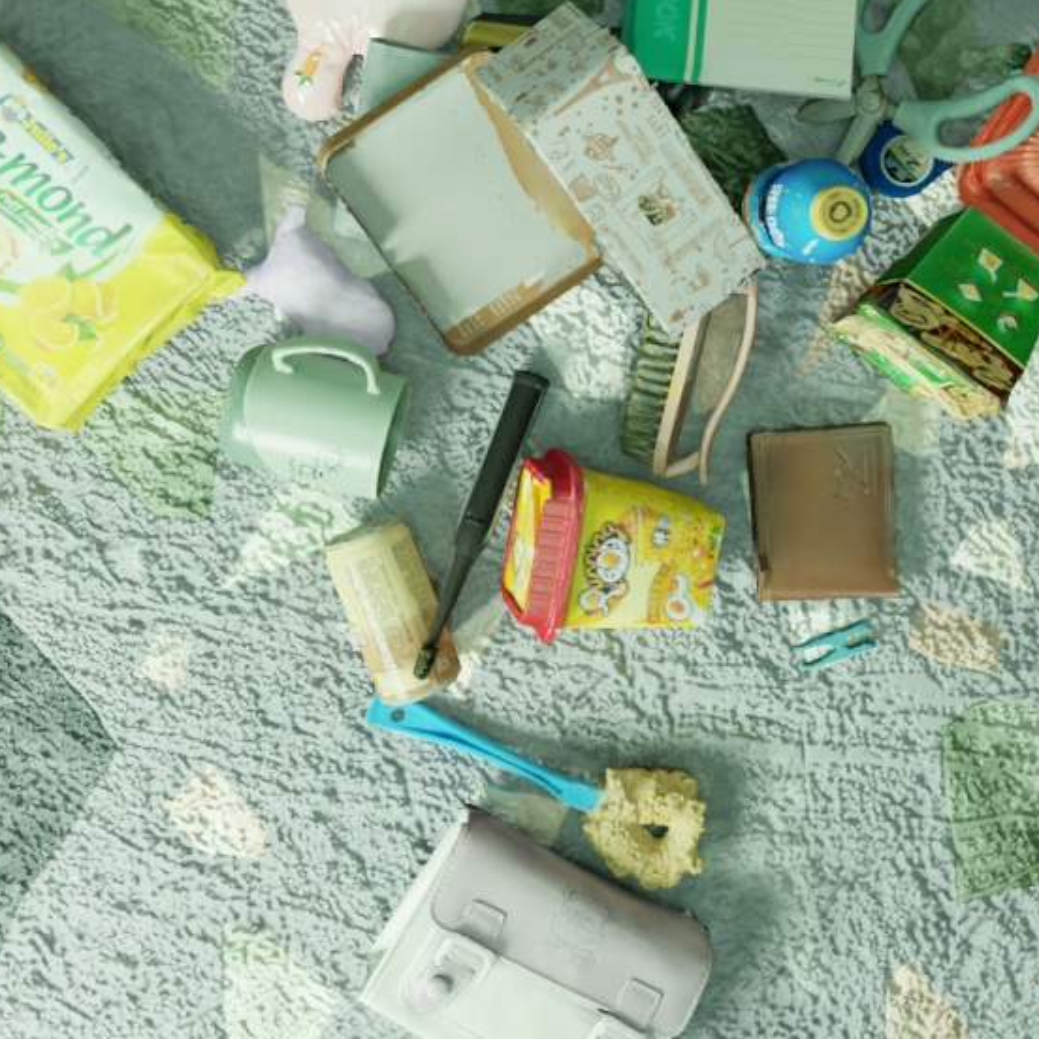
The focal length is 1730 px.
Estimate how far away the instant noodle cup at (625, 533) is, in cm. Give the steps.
Opposite edges: (505, 544), (721, 544)
Real size across the line of sight ≈ 14.2 cm
Apparent size = 721 - 505 = 216 px
Distance from the camera = focal length × real size / apparent size = 1730 × 14.2 / 216 = 113.7 cm
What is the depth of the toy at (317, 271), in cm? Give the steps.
Opposite edges: (268, 250), (395, 332)
Real size across the line of sight ≈ 9.9 cm
Apparent size = √((395 - 268)² + (332 - 250)²) = 151 px
Distance from the camera = focal length × real size / apparent size = 1730 × 9.9 / 151 = 113.4 cm
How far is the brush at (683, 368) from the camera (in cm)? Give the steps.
Opposite edges: (754, 281), (699, 482)
Real size across the line of sight ≈ 13.8 cm
Apparent size = √((754 - 699)² + (482 - 281)²) = 208 px
Distance from the camera = focal length × real size / apparent size = 1730 × 13.8 / 208 = 114.8 cm
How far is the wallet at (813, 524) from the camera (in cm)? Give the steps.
Opposite edges: (822, 426), (822, 600)
Real size across the line of sight ≈ 11.8 cm
Apparent size = 600 - 426 = 174 px
Distance from the camera = focal length × real size / apparent size = 1730 × 11.8 / 174 = 117.3 cm
